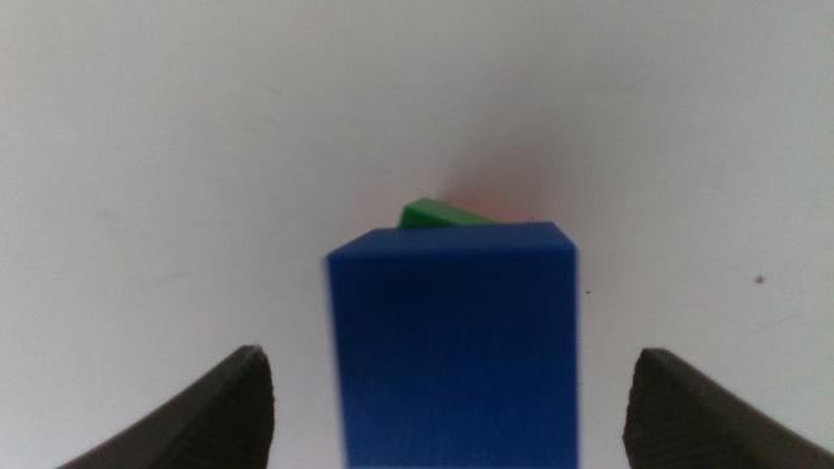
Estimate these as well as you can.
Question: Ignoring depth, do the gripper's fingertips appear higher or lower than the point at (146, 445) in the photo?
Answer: higher

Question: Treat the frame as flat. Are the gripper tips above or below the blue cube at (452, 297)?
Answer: below

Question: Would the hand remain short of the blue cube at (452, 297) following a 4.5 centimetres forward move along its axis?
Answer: no

